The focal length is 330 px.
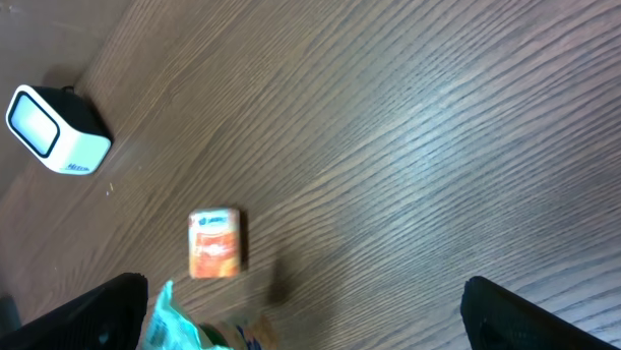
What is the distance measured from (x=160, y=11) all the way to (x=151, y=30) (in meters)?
0.028

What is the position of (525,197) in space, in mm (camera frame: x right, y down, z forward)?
(168, 18, 257)

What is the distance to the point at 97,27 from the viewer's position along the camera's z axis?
1.593ft

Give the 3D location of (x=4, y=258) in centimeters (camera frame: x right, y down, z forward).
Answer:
(-68.0, 18.7, 71.9)

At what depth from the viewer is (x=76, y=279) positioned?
580mm

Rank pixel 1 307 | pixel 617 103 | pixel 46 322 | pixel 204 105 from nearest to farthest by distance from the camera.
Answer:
pixel 46 322 → pixel 617 103 → pixel 204 105 → pixel 1 307

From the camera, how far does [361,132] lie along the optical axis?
318mm

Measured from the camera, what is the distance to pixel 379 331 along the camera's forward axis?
319mm

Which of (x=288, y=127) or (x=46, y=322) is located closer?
(x=46, y=322)

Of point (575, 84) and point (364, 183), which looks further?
point (364, 183)

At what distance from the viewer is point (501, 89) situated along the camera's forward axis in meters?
0.261

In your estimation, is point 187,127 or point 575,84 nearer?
point 575,84

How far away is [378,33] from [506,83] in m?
0.119

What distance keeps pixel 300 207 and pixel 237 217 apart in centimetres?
8.1

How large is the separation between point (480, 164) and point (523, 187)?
0.117 ft

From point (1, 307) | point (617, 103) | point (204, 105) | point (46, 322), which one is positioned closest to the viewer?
point (46, 322)

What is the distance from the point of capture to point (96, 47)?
51.1 cm

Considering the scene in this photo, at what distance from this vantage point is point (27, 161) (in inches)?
25.59

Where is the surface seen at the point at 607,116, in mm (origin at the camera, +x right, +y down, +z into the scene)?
(209, -41, 232)

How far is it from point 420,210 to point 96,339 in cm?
26.5

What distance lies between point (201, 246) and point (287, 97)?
200 mm

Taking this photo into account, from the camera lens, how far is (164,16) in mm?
442

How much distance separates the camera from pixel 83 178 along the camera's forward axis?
55.4cm
